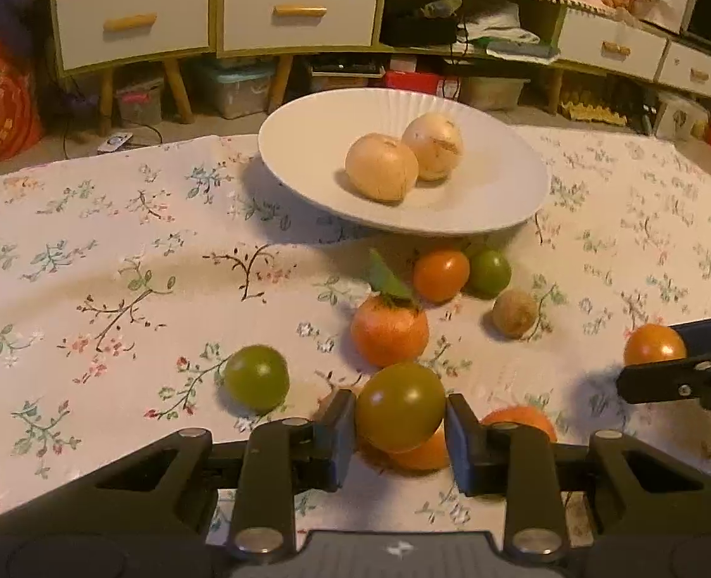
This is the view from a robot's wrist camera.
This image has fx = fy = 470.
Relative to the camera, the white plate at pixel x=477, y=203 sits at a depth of 0.320 meters.
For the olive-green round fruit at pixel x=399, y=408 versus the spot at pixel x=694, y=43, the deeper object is the spot at pixel x=694, y=43.
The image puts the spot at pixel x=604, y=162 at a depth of 0.433 meters.
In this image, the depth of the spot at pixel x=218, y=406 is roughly 0.210 meters.
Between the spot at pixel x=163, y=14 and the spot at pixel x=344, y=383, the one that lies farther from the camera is the spot at pixel x=163, y=14.
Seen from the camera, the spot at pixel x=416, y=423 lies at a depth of 0.151 meters.
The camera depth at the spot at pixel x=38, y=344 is 0.216 meters.
